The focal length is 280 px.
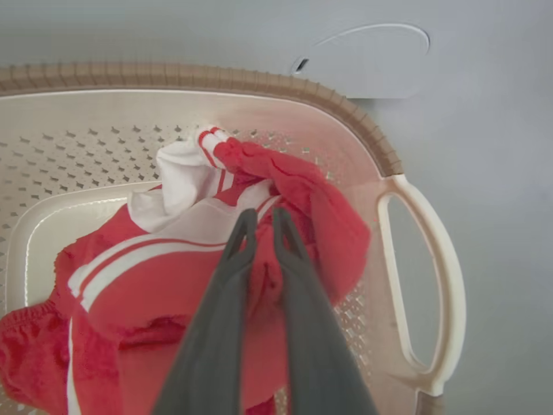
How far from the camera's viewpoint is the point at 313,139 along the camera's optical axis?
187 mm

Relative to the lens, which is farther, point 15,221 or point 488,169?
point 488,169

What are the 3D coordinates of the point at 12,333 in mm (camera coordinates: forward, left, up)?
(200, 194, -93)

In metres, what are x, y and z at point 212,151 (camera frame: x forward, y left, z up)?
(0.171, 0.039, 0.034)

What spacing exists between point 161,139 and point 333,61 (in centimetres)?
14.6

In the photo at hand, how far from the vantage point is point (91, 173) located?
0.751ft

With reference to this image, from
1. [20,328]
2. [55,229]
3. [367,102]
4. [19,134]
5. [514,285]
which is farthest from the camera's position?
[514,285]

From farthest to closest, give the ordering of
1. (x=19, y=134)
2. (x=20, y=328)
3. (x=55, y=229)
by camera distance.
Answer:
(x=55, y=229)
(x=20, y=328)
(x=19, y=134)

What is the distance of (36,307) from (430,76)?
0.40 m

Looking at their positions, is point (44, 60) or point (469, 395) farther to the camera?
point (469, 395)

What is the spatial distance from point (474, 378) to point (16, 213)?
53.0 cm

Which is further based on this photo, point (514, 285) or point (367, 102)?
point (514, 285)

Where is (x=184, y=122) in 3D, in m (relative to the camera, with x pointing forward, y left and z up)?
(0.179, 0.059, 0.054)

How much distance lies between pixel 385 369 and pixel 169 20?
0.24 m

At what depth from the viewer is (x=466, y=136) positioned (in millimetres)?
401

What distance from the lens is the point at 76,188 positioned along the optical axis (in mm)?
244

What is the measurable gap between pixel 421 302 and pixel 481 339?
4.10 inches

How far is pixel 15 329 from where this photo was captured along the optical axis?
0.660ft

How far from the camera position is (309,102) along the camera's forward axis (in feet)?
0.53

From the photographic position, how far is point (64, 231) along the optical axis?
25.7 centimetres

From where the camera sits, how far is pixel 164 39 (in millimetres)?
177

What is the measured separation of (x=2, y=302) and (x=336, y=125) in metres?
0.30

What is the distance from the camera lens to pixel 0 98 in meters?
0.14
